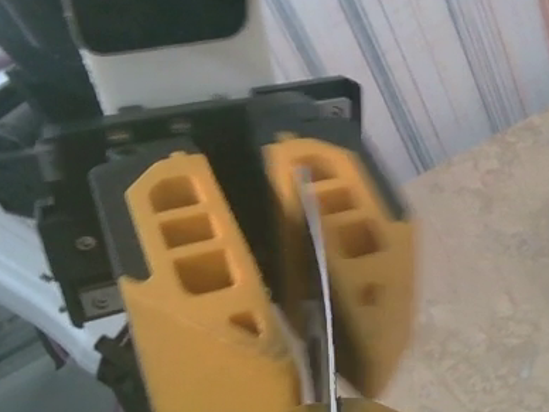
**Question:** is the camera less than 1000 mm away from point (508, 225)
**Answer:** yes

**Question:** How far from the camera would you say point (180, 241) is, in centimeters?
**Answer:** 12.0 cm

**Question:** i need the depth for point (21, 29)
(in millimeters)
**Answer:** 202 mm

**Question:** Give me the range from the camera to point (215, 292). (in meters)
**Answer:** 0.106 m

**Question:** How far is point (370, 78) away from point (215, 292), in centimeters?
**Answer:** 62.4 cm

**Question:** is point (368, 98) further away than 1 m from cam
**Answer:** no

